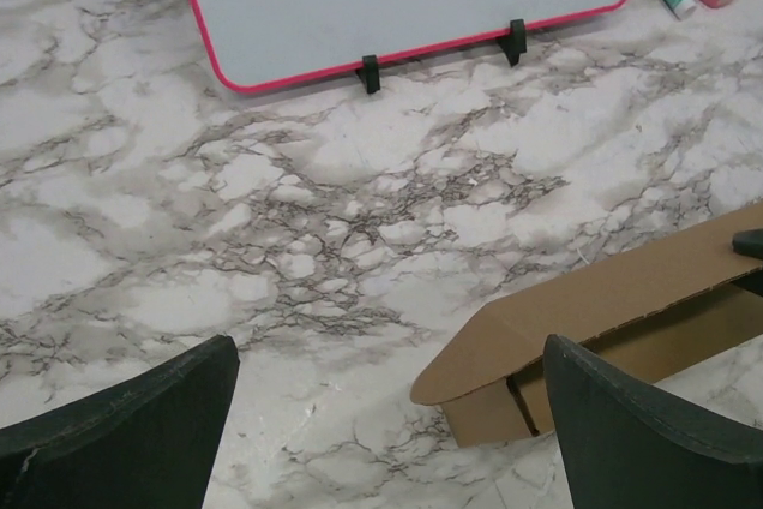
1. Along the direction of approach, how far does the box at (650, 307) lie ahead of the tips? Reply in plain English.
4.3 centimeters or so.
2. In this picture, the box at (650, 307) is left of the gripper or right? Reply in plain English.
Right.
